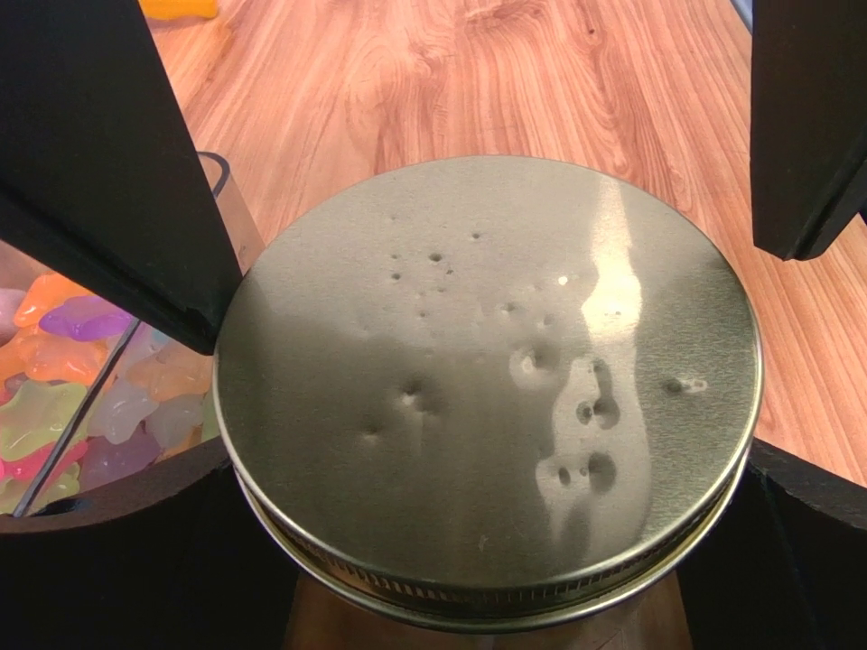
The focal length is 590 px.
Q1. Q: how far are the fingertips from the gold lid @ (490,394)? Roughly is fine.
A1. 7 cm

